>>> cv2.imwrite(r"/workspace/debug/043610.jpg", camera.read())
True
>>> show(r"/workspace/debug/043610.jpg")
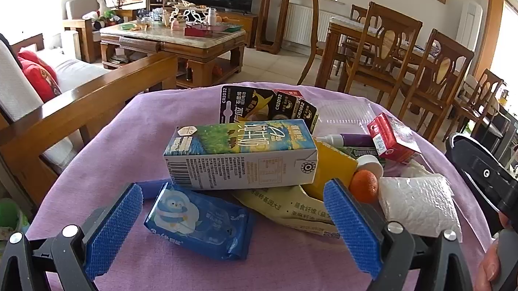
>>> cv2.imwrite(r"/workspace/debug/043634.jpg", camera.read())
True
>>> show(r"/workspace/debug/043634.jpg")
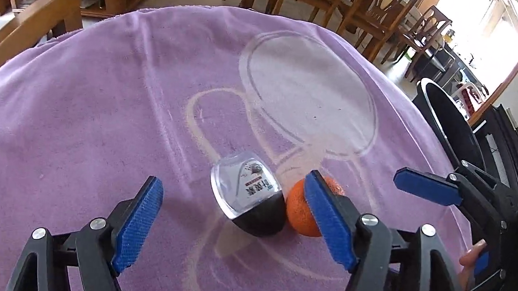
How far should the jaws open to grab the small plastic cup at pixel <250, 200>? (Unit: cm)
About 3.3cm, judging by the image.
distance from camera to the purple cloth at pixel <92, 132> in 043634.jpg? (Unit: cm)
Close to 12.6cm.
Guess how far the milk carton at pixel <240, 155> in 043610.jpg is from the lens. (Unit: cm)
15.8cm from the camera.
